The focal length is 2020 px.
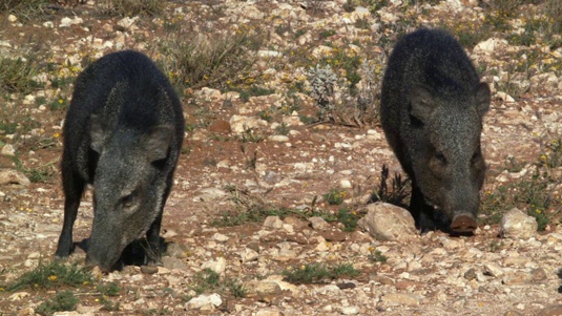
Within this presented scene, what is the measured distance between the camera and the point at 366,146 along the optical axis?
20265mm

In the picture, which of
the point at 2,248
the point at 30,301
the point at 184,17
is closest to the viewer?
the point at 30,301

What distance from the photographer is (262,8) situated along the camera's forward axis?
2823 cm

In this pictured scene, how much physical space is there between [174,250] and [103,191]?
5.71ft

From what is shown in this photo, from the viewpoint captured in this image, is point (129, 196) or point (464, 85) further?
point (464, 85)

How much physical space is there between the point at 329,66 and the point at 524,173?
4.71 meters

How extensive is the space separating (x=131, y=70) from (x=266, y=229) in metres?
1.98

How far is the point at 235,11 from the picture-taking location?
28.0 m

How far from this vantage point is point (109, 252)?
1312cm

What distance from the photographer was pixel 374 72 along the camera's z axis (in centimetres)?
2242

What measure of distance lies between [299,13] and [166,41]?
430 centimetres

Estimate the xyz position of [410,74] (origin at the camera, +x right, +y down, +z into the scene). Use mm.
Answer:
(1063, -691, 16575)

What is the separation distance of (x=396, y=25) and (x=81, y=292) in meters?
14.4

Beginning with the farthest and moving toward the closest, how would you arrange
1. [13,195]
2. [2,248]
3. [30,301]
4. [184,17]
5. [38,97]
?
[184,17]
[38,97]
[13,195]
[2,248]
[30,301]

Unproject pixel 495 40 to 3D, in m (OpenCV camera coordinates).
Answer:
(2.80, -1.54, 26.31)

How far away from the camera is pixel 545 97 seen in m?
23.1

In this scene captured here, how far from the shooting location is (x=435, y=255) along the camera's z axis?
14.7 meters

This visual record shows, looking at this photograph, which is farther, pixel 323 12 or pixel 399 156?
pixel 323 12

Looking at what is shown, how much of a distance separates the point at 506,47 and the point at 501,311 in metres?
14.0

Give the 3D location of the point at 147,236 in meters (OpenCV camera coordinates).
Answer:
(-0.96, 0.57, 14.53)

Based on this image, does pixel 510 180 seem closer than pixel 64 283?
No

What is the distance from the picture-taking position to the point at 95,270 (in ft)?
42.7

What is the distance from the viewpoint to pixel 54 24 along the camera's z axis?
25997mm
